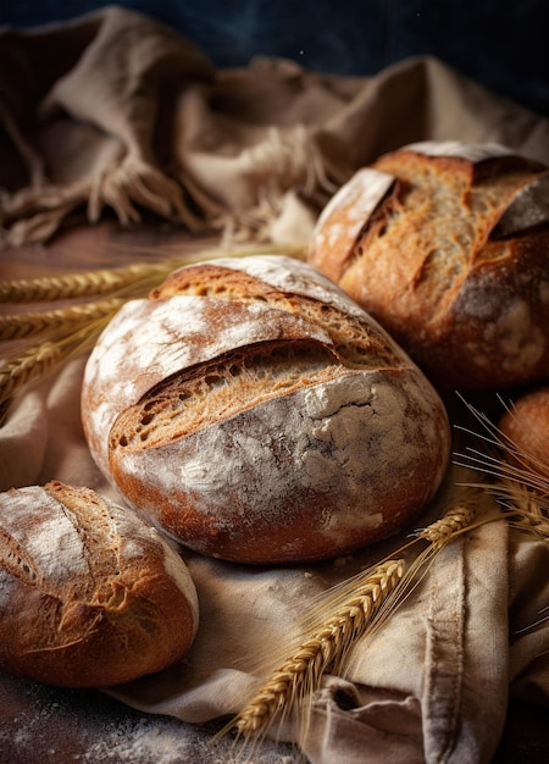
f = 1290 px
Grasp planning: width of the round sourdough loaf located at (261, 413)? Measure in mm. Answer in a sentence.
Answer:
Width-wise, the round sourdough loaf located at (261, 413) comes in at 206 mm.
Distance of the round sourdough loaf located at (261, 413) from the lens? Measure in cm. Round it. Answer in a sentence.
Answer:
The depth of the round sourdough loaf located at (261, 413) is 70 cm.
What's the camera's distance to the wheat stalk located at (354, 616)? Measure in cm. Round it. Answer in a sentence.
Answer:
From the lens, the wheat stalk located at (354, 616) is about 66 cm away.
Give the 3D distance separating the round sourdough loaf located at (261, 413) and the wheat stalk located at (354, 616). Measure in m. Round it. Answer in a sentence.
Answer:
The wheat stalk located at (354, 616) lies at a distance from the round sourdough loaf located at (261, 413) of about 0.12 m.
